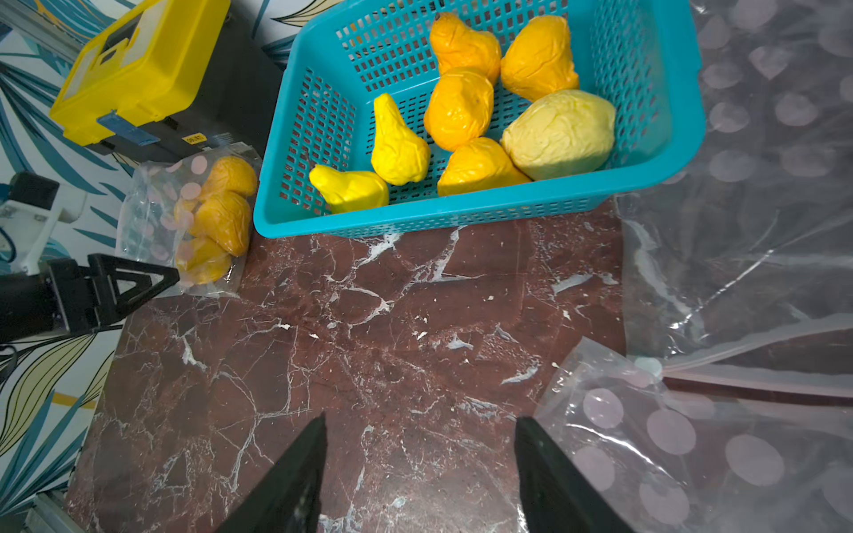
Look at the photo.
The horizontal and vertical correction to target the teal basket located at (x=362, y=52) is 0.074 metres left and 0.140 metres up.
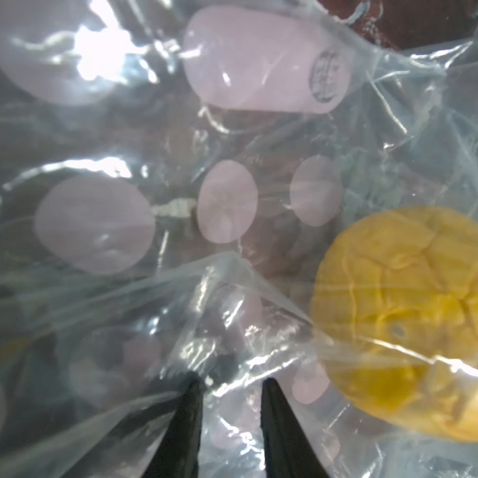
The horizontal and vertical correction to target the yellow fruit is 0.058 metres right and 0.034 metres up.
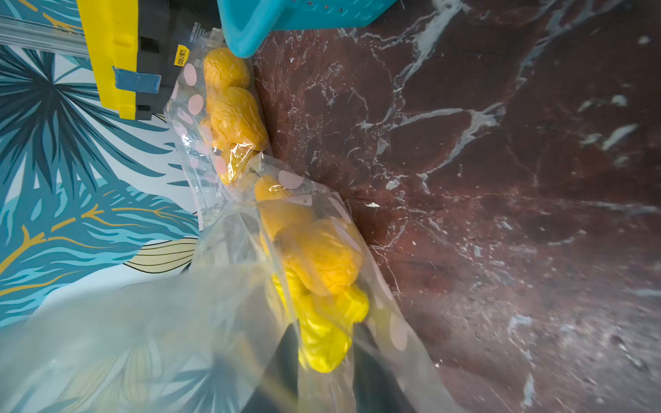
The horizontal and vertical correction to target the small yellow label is 0.209 metres left and 0.122 metres up.
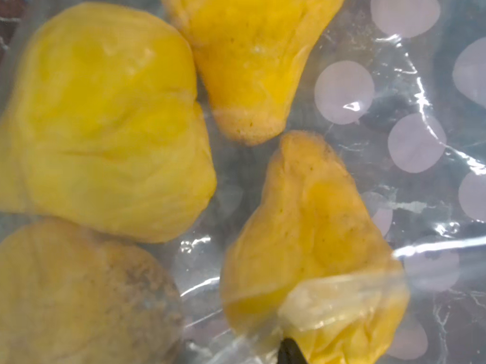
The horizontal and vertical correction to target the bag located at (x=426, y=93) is 0.092 metres right and 0.050 metres up.
